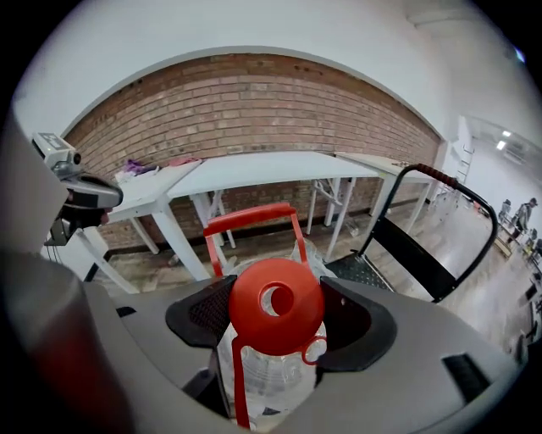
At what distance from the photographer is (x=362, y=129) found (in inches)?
35.10

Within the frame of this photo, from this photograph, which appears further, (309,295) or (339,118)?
(339,118)

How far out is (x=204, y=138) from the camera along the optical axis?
27.37 inches

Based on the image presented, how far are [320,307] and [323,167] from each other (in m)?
0.503

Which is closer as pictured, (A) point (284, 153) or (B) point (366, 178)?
(A) point (284, 153)

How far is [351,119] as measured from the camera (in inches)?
32.62

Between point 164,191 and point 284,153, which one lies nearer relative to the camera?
point 164,191

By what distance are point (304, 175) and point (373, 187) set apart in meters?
1.419

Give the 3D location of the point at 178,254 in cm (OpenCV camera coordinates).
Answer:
(-41.1, 16.0, 44.4)

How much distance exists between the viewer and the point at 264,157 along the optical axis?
68.7 cm

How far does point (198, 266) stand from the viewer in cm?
53.9

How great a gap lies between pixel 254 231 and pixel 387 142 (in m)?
1.716

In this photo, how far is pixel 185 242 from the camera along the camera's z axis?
1.502 ft

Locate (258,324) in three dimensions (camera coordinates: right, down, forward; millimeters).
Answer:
(-11, 66, 64)

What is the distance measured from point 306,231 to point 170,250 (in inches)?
53.99

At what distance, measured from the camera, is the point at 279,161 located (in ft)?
1.874

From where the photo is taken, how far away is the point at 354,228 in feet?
3.837

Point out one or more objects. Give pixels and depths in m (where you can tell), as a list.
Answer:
- cap (277, 306)
- brick wall (255, 111): 0.686 m
